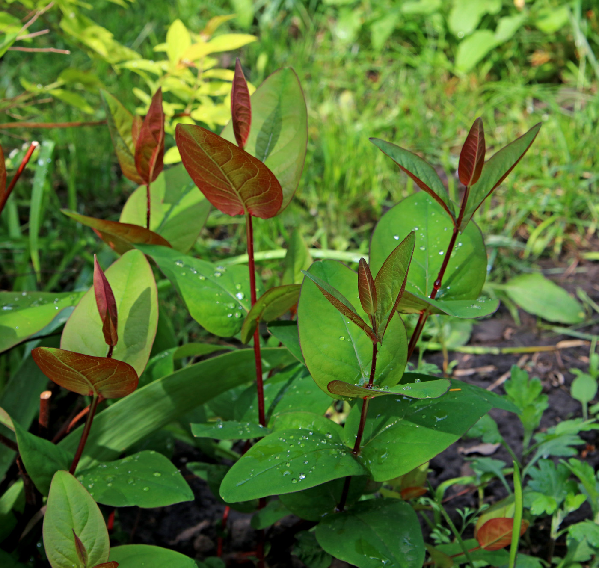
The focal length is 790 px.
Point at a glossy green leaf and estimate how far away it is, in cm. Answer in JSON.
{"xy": [167, 401], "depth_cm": 37.9}
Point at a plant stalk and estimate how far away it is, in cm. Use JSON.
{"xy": [85, 433], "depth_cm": 34.3}
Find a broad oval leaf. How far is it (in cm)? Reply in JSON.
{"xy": [278, 129], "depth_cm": 35.2}
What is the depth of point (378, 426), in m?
0.35
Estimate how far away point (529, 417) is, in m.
0.44
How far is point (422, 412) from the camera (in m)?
0.34
